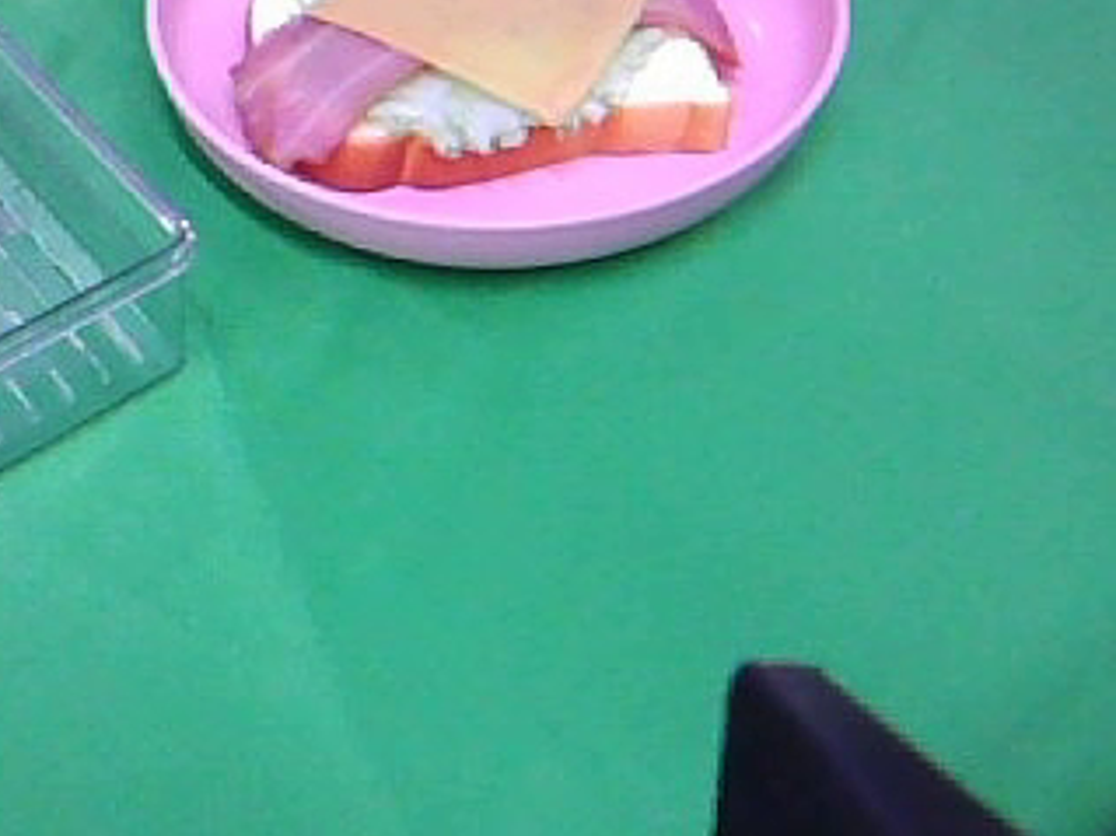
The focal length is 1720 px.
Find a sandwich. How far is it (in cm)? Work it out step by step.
Location: (453, 40)
Opposite edges: (234, 67), (713, 3)
Size in the image = sqrt((713 - 234)^2 + (67 - 3)^2) = 483 px
True size: about 14.6 cm
Depth = focal length * true size / size in the image = 1720 * 14.6 / 483 = 52.0 cm
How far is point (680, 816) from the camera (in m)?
0.38
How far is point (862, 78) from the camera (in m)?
0.54
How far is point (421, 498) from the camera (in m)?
0.44
